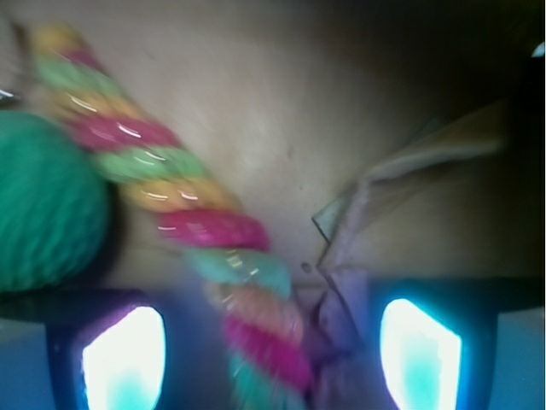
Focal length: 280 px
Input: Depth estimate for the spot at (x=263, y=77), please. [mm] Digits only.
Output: 76
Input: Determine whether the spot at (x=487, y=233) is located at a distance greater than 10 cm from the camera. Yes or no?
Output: no
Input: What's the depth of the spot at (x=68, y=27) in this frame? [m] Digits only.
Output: 0.074
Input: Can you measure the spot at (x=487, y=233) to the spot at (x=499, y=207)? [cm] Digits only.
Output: 0.8
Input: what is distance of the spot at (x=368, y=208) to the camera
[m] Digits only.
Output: 0.074
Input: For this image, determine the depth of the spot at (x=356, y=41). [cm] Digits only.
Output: 7.6
